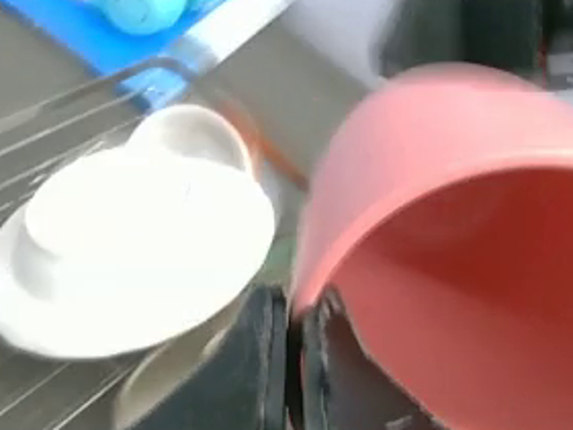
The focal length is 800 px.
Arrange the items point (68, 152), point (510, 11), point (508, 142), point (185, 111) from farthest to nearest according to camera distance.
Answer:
point (68, 152), point (185, 111), point (510, 11), point (508, 142)

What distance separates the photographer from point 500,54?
372 millimetres

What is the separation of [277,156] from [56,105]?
0.219 metres

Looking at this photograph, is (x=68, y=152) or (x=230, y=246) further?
(x=68, y=152)

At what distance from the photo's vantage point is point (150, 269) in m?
0.493

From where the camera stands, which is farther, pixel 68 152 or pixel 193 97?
pixel 193 97

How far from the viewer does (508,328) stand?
7.73 inches

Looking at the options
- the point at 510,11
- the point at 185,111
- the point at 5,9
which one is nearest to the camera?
the point at 510,11

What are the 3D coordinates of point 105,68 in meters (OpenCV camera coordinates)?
(-0.174, -0.141, 0.769)

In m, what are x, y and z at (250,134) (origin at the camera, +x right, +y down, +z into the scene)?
(-0.036, -0.083, 0.818)

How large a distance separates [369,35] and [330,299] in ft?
2.862

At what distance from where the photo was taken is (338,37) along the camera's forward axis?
0.984 m

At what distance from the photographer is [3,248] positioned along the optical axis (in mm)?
530

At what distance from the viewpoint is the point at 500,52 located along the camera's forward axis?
14.65 inches

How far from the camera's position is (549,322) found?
189mm

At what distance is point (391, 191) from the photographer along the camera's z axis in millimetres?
123

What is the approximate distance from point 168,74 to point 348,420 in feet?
2.462

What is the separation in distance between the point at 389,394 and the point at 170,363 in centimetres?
42.8

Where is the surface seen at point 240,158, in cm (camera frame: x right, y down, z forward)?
(-3.5, -4.2, 60.3)

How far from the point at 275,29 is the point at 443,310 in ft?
2.587

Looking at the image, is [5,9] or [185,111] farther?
[5,9]

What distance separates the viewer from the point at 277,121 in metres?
0.855

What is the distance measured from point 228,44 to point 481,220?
0.704m
